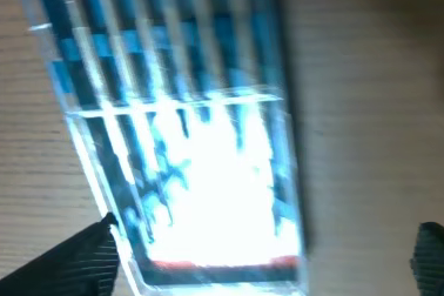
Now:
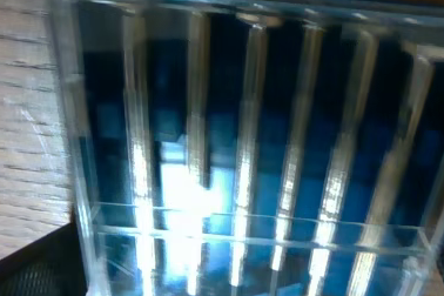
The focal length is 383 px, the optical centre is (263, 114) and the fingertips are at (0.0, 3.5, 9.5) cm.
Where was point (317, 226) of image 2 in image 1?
[208, 91]
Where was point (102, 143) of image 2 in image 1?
[72, 64]
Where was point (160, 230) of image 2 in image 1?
[117, 108]
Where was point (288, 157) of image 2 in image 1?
[174, 51]
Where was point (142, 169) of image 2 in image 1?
[96, 74]
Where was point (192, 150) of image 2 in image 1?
[119, 58]
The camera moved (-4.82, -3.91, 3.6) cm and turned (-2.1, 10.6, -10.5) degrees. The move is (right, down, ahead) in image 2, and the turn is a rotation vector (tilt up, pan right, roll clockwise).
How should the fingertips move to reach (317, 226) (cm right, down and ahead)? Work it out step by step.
Match in image 1: (208, 91)
Lens distortion: small
Corrected for the turn = (208, 91) rotated by (2.1, -10.6, 10.5) degrees = (140, 59)
Parallax in x = 140 - 317 = -177 px
Pixels from centre = 140 - 263 = -123 px
Depth = (focal length * move right - pixels from centre * move ahead) / parallax = (383 * (-4.82) - (-123) * 3.6) / (-177) = (-1846.06 - (-442.8)) / (-177) = -1403.26 / (-177) = 7.9 cm
Right of the camera = (x - centre x) * depth / focal length = (317 - 263) * 7.9 / 383 = 1.1 cm
Down from the camera = (y - centre y) * depth / focal length = (226 - 114) * 7.9 / 383 = 2.3 cm
Offset = (right, down, depth) - fingertips = (1.1, 2.3, 7.9) - (0.0, 3.5, 9.5) = (1.1, -1.2, -1.6) cm
Would the fingertips close on that exact spot? maybe
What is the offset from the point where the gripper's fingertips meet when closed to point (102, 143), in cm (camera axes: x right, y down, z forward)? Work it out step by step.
Match in image 1: (72, 64)
Lens distortion: small
Corrected for the turn = (72, 64) rotated by (2.1, -10.6, 10.5) degrees = (-12, -3)
Parallax in y = -3 - 143 = -146 px
Pixels from centre = -3 - 114 = -117 px
Depth = (focal length * move down - pixels from centre * move ahead) / parallax = (383 * (-3.91) - (-117) * 3.6) / (-146) = (-1497.53 - (-421.2)) / (-146) = -1076.33 / (-146) = 7.4 cm
Right of the camera = (x - centre x) * depth / focal length = (102 - 263) * 7.4 / 383 = -3.1 cm
Down from the camera = (y - centre y) * depth / focal length = (143 - 114) * 7.4 / 383 = 0.6 cm
Offset = (right, down, depth) - fingertips = (-3.1, 0.6, 7.4) - (0.0, 3.5, 9.5) = (-3.1, -2.9, -2.1) cm
Would the fingertips close on that exact spot? no
